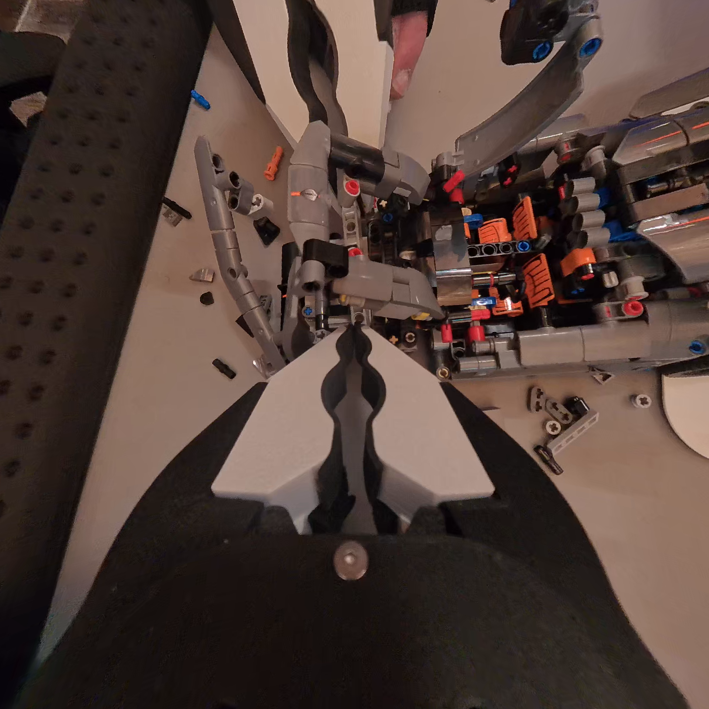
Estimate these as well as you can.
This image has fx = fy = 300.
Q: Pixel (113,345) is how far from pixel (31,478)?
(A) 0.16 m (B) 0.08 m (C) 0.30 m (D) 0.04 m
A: B
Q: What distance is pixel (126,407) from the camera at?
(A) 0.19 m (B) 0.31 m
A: A
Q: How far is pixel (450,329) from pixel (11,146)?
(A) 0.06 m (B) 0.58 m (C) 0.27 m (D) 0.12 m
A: B
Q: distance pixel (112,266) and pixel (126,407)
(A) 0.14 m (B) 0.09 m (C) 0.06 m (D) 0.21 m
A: B
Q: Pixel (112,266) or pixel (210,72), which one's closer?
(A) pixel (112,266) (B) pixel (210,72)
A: A
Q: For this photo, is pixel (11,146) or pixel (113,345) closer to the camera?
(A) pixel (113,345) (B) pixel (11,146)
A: A
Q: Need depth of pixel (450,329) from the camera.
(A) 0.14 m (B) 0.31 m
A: A
